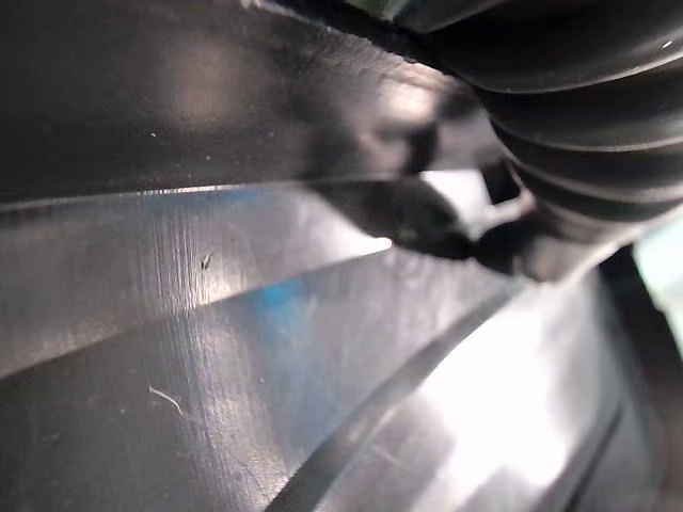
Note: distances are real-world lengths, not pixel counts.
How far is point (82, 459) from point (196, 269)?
0.177 ft

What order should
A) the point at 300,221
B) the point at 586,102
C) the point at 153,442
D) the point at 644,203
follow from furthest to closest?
the point at 300,221
the point at 153,442
the point at 644,203
the point at 586,102

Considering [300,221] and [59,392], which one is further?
[300,221]

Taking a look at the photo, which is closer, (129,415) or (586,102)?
(586,102)

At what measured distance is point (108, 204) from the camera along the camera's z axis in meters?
0.088

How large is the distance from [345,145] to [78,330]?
0.086 metres

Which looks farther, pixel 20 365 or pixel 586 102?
pixel 20 365

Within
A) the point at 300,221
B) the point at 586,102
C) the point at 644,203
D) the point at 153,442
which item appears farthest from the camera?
the point at 300,221

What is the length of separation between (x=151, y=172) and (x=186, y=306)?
3.9cm

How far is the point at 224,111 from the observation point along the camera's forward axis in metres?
0.063

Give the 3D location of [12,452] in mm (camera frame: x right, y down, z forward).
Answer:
(-76, 42, 71)

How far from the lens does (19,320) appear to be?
75 mm

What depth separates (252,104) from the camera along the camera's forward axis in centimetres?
6.3

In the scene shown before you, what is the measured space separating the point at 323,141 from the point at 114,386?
0.085m

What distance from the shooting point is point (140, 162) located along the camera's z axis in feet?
0.251

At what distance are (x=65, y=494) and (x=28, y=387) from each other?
27 millimetres

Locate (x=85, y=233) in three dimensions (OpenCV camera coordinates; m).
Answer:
(-0.070, -0.008, 0.085)

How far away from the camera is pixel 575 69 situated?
43 mm

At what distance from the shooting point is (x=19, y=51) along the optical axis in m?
0.038

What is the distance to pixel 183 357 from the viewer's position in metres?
0.096

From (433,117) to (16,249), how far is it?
10.9 centimetres

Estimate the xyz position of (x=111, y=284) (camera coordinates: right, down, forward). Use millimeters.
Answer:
(-64, 5, 87)

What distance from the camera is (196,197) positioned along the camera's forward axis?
0.331ft
